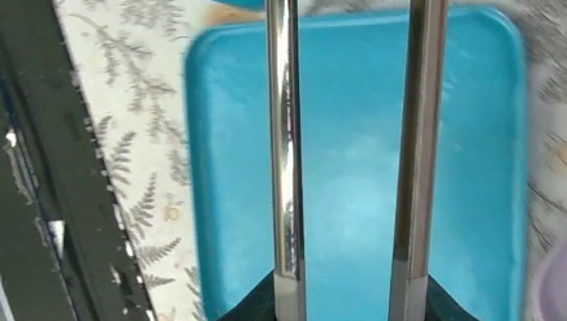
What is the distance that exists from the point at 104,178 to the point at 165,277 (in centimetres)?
7.5

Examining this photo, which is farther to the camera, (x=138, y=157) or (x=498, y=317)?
(x=138, y=157)

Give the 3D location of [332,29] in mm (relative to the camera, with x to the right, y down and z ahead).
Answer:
(26, -68, 300)

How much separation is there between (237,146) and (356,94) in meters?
0.078

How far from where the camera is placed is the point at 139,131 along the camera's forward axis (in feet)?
1.190

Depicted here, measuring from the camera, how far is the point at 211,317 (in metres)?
0.345

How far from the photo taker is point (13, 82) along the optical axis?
40.0cm

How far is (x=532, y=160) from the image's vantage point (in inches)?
10.43

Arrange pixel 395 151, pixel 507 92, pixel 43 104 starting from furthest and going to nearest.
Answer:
pixel 43 104 > pixel 395 151 > pixel 507 92

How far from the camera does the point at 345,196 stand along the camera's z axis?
30.6 cm

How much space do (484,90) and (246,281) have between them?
0.574 feet

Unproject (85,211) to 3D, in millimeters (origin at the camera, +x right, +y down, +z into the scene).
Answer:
(-129, 34, 387)

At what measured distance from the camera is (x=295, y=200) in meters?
0.097

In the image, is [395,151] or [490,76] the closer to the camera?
[490,76]

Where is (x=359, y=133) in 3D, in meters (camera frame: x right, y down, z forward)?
(0.041, -0.014, 0.299)

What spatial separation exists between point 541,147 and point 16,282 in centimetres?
36.2

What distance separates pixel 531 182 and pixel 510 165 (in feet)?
0.045

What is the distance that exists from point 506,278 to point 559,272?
0.026 meters

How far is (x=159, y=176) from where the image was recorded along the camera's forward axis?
36.0cm

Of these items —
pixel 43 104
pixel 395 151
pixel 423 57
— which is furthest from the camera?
pixel 43 104

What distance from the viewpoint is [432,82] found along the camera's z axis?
94mm

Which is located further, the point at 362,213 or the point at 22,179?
the point at 22,179

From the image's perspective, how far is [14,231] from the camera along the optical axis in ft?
1.353
